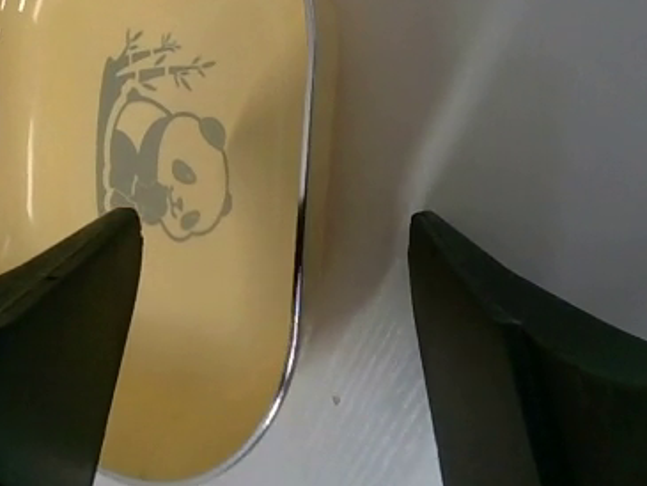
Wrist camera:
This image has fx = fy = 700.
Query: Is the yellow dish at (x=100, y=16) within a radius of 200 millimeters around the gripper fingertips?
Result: Yes
